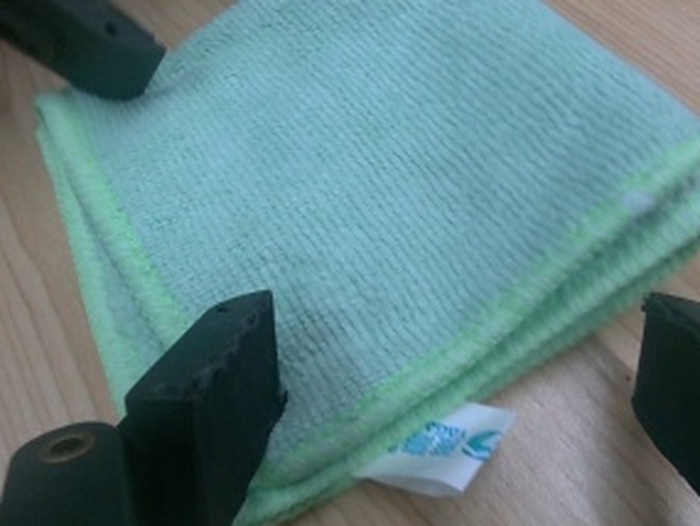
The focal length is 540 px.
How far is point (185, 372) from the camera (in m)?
0.07
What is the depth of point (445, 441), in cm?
8.9
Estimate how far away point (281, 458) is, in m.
0.09
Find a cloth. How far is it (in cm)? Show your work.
Pixel: (384, 185)
Opposite edges: (101, 350), (590, 42)
Apparent size = sqrt((590 - 101)^2 + (350 - 42)^2) = 578 px
Real size ≈ 10.8 cm
Depth = focal length * real size / apparent size = 540 * 10.8 / 578 = 10.1 cm
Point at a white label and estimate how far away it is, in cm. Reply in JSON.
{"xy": [440, 448], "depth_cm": 8.8}
